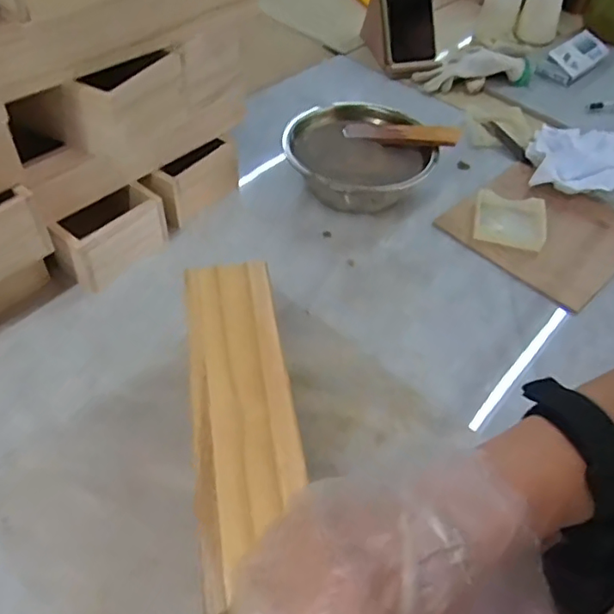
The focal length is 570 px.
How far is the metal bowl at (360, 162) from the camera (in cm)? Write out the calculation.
Endpoints: (281, 149), (440, 149)
True size ≈ 18.5 cm
Size in the image = 440 − 281 = 159 px
Depth = focal length × true size ÷ size in the image = 570 × 18.5 ÷ 159 = 66.3 cm
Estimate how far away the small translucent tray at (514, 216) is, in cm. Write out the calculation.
Endpoints: (474, 214), (547, 228)
True size ≈ 8.4 cm
Size in the image = √((547 − 474)² + (228 − 214)²) = 74 px
Depth = focal length × true size ÷ size in the image = 570 × 8.4 ÷ 74 = 64.7 cm
